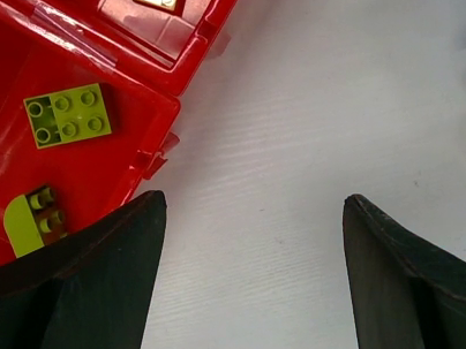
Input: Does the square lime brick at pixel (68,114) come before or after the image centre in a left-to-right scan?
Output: Before.
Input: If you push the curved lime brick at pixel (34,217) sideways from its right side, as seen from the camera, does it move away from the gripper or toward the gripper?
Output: Away from the gripper.
